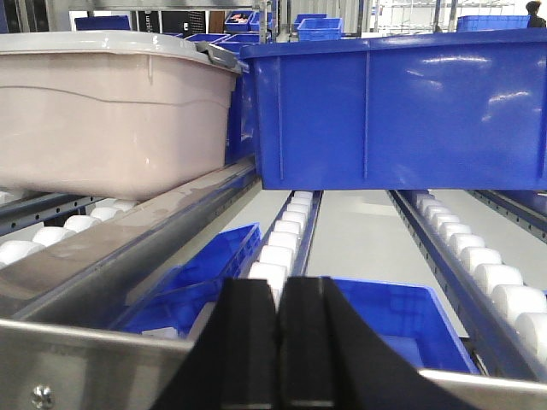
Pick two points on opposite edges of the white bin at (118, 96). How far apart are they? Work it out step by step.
True size ~ 15.4 cm
Edges: (118, 31), (118, 197)
Size in the image = 197 - 31 = 166 px
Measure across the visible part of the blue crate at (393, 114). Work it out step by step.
True size ~ 17.3 cm
Edges: (393, 36), (394, 188)
Size in the image = sqrt((394 - 393)**2 + (188 - 36)**2) = 152 px
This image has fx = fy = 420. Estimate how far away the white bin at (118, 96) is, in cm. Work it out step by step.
Distance = focal length * true size / size in the image = 420 * 15.4 / 166 = 39.0 cm
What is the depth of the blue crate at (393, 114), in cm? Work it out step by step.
Distance = focal length * true size / size in the image = 420 * 17.3 / 152 = 47.8 cm
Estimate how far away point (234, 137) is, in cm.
63.2
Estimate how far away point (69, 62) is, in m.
0.38
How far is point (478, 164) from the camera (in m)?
0.49
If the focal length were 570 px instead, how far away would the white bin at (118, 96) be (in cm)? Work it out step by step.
Distance = focal length * true size / size in the image = 570 * 15.4 / 166 = 52.9 cm
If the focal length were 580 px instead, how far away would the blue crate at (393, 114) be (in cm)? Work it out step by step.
Distance = focal length * true size / size in the image = 580 * 17.3 / 152 = 66.0 cm
